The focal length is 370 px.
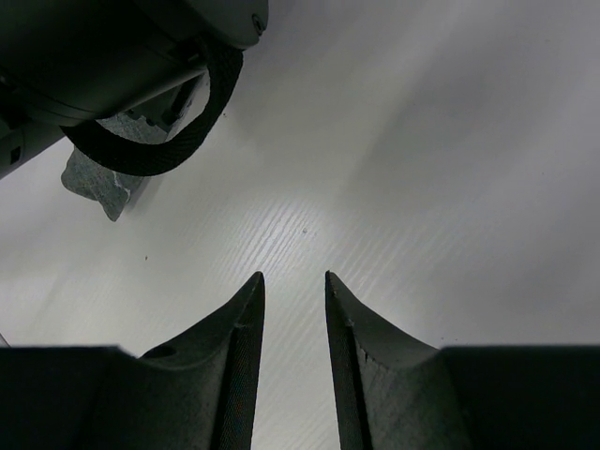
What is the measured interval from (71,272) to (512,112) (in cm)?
38.3

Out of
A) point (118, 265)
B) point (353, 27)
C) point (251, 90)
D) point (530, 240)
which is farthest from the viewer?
point (118, 265)

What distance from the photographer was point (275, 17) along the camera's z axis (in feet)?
0.817

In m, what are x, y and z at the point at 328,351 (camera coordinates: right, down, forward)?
(0.021, 0.086, 0.252)

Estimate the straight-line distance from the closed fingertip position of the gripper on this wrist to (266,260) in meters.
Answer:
0.119

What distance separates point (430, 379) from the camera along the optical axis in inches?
1.63

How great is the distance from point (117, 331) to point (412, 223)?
10.83 inches

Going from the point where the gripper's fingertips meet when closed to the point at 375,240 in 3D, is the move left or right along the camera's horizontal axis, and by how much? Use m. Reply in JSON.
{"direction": "right", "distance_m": 0.051}

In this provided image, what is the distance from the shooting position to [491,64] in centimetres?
20.2

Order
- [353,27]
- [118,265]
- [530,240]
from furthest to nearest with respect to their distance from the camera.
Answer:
[118,265]
[353,27]
[530,240]

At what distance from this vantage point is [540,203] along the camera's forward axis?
19.8cm

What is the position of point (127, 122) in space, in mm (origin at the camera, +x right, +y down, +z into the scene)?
(-134, -82, 287)

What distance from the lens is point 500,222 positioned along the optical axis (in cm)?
20.6

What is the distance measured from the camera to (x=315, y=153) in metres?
0.246

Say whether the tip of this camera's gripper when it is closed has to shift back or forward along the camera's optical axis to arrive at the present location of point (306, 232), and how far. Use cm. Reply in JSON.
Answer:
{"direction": "forward", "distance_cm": 10.3}

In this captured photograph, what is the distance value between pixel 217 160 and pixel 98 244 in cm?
14.8

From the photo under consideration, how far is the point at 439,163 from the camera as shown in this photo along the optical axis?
216 millimetres

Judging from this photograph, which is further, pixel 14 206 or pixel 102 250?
pixel 14 206

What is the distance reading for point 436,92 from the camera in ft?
0.703

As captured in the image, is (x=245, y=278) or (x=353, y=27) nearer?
(x=353, y=27)

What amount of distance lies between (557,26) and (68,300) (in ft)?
1.416

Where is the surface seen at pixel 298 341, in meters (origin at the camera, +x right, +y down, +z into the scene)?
(0.000, 0.082, 0.260)

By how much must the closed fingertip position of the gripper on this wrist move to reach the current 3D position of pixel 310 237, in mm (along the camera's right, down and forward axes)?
(10, -13, 102)

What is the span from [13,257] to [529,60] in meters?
0.480

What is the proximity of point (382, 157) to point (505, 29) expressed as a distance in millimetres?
94

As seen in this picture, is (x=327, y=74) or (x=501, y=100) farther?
(x=327, y=74)

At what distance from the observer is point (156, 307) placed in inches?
12.22
